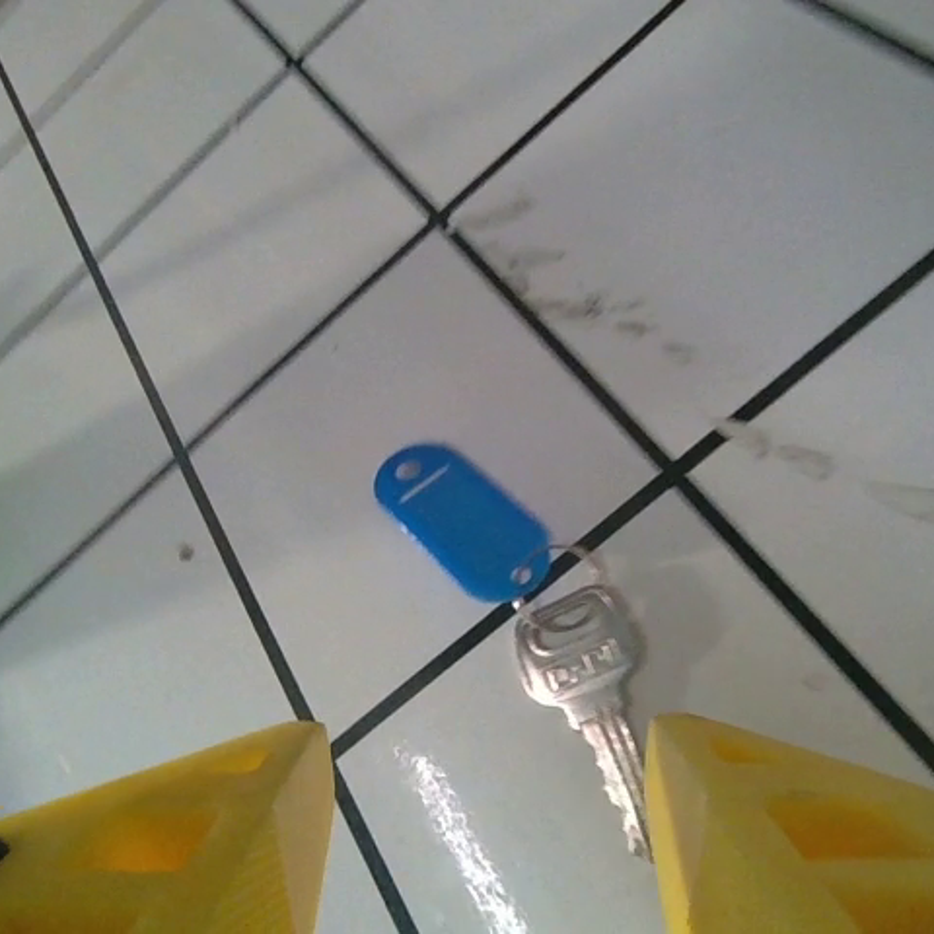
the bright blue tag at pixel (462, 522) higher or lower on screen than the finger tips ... higher
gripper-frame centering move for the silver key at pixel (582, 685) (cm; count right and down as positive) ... 2.0, 3.3
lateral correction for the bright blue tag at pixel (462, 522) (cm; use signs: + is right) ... -0.4
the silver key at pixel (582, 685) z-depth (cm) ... 15.2
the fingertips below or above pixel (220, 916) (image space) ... above
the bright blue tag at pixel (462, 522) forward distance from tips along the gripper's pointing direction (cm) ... 8.1
